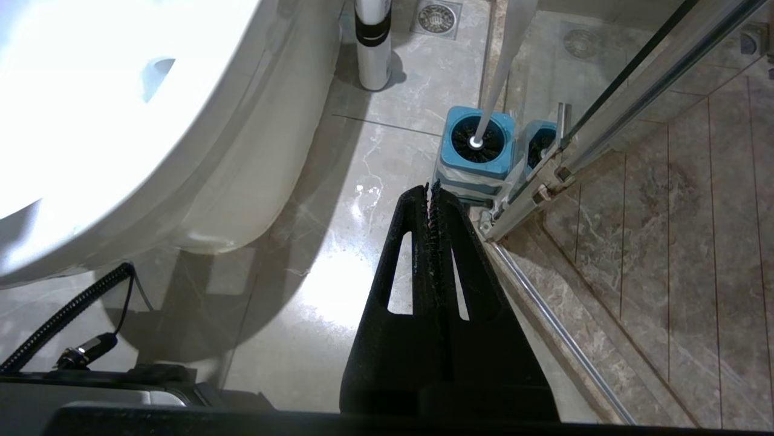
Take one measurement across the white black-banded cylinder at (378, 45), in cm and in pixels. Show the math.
Physical size: about 5.9 cm
Opposite edges: (357, 45), (390, 45)
Size in the image = 390 - 357 = 33 px
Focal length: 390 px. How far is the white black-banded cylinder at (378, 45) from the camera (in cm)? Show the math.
Depth = focal length * physical size / size in the image = 390 * 5.9 / 33 = 69.7 cm
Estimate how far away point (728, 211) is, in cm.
72.1
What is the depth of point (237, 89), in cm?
36.2
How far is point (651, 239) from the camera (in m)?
0.692
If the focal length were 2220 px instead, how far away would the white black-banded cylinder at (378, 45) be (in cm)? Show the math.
Depth = focal length * physical size / size in the image = 2220 * 5.9 / 33 = 396.9 cm
